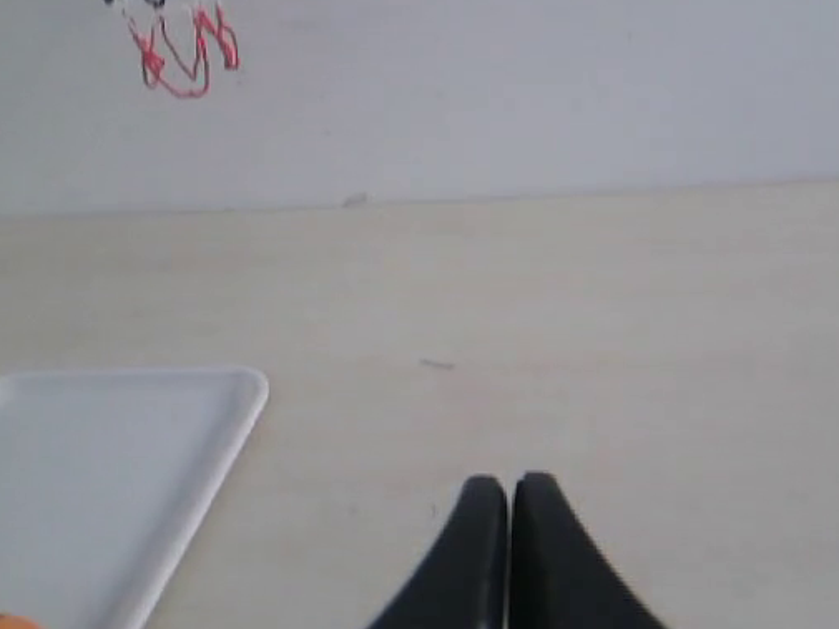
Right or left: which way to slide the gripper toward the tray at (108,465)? Left.
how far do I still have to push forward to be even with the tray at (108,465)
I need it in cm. 28.6 cm.
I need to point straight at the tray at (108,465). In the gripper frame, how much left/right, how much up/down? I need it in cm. Left by 21.2 cm, down by 15.7 cm.
